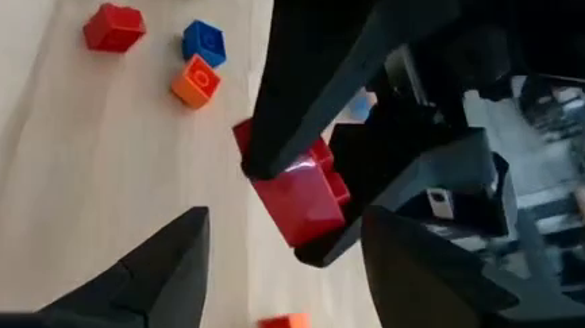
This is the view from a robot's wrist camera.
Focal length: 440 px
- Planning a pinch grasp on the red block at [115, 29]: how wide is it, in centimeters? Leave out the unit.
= 4.1
